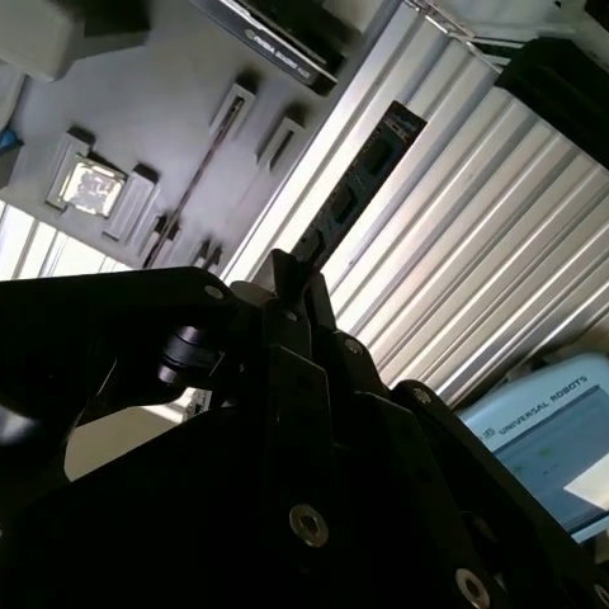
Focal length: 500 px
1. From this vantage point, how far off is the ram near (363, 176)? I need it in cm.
13.9 cm.
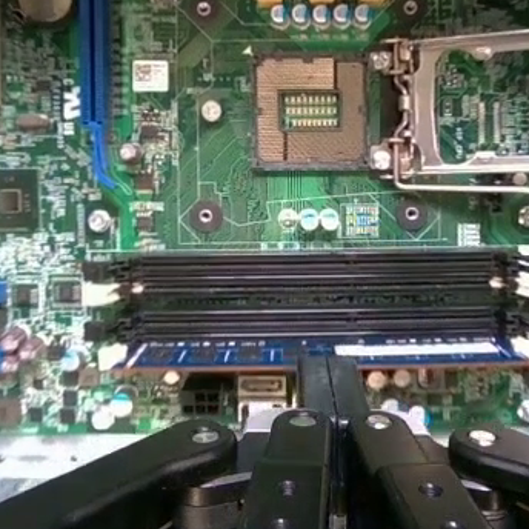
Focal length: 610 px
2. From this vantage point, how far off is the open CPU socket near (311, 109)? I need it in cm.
22.1 cm.
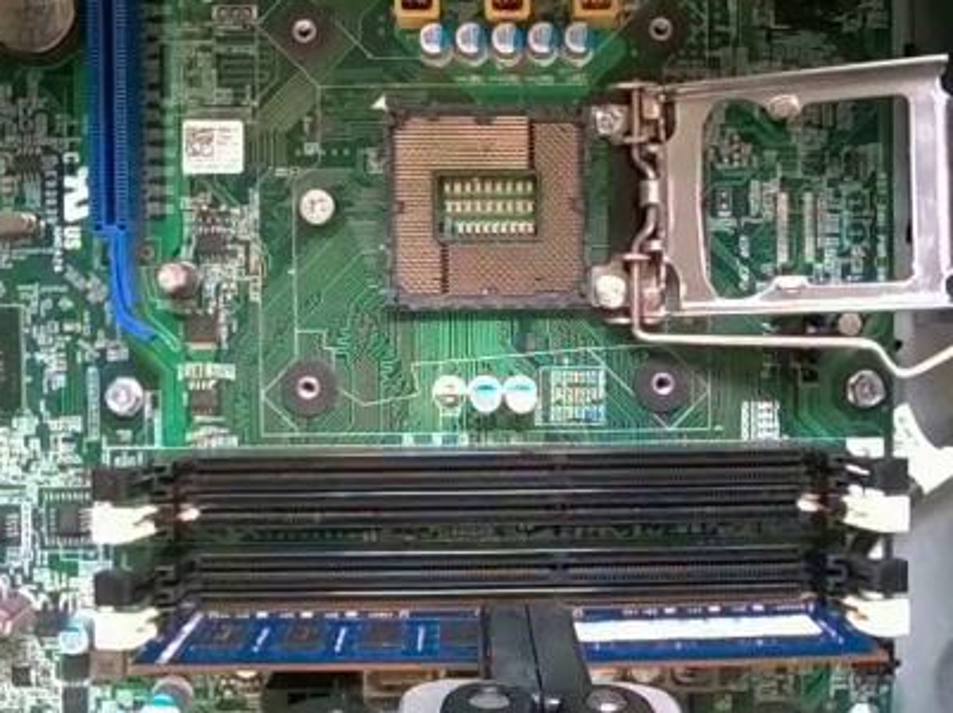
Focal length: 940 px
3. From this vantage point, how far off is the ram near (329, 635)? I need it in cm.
18.2 cm.
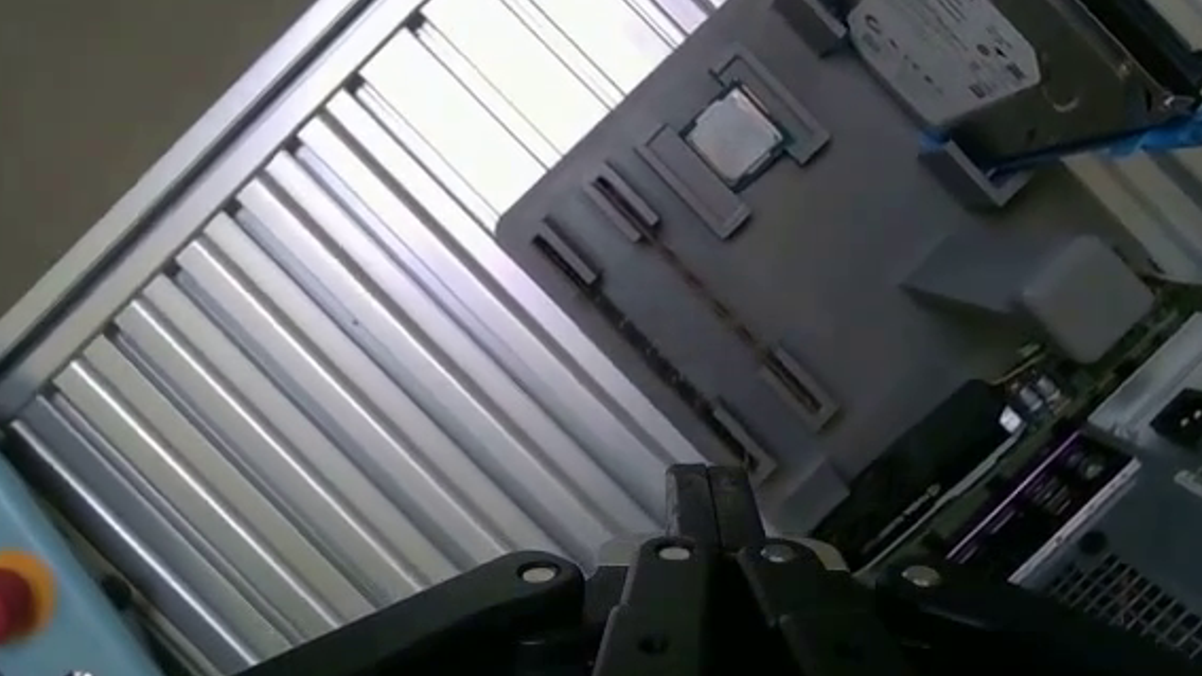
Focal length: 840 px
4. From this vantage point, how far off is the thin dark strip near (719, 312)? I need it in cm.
37.1 cm.
